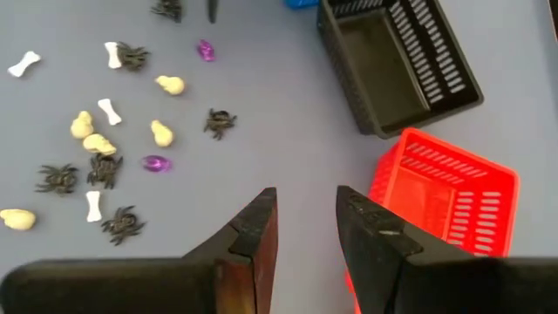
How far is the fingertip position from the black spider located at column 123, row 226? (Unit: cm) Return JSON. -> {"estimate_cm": 19.3}
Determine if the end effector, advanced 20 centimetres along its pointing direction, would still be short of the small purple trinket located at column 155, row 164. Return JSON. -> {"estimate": false}
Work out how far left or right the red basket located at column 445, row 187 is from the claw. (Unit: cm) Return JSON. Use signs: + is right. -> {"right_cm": 16.2}
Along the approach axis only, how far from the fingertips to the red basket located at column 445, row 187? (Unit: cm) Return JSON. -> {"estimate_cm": 16.4}
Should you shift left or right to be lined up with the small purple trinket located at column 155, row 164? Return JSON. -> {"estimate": "left"}
